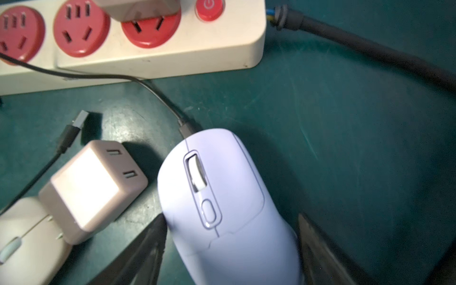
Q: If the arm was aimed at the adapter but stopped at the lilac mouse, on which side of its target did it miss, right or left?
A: Right.
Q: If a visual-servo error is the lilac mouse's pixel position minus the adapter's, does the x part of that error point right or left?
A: Right.
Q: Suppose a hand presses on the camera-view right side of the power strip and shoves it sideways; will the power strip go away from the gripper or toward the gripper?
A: Away from the gripper.
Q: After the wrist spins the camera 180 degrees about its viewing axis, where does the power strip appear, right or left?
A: Right.
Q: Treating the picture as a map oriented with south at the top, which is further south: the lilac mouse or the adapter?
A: The adapter.
